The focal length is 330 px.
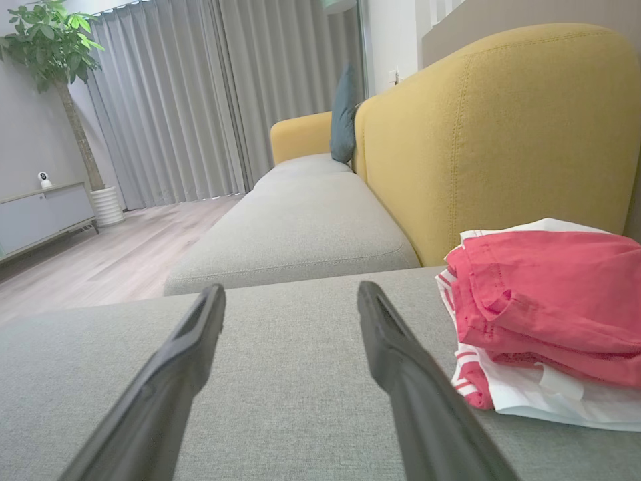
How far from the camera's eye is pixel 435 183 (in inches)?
23.90

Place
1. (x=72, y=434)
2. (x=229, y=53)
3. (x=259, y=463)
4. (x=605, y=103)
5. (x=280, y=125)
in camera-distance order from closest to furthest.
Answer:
(x=259, y=463), (x=72, y=434), (x=605, y=103), (x=280, y=125), (x=229, y=53)

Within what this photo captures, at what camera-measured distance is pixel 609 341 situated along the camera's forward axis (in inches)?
7.87

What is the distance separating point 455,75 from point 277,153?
8.310 ft

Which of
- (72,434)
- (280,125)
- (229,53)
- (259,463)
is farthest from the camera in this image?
(229,53)

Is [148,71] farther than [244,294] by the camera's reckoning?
Yes

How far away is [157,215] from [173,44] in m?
1.769

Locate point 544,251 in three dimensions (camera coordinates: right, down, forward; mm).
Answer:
(178, 9, 277)

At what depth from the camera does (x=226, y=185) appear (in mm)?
3818

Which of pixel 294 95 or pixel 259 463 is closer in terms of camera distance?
pixel 259 463

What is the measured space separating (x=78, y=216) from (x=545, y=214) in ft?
10.441

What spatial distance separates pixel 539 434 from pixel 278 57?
12.627ft

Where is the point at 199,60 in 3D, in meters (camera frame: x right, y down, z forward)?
(-1.253, -1.869, 3.432)

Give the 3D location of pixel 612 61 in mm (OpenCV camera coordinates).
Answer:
(413, -254, 504)

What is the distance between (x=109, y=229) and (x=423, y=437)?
3.604 metres

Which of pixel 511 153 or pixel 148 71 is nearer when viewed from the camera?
pixel 511 153

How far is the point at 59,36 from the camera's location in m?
2.579

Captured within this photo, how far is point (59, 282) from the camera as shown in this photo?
1762 millimetres

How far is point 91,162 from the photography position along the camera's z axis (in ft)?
10.085

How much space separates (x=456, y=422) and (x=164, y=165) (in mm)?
4213

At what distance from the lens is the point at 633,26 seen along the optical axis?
555 millimetres

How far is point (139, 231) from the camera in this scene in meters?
2.715

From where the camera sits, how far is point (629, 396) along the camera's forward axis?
0.214m
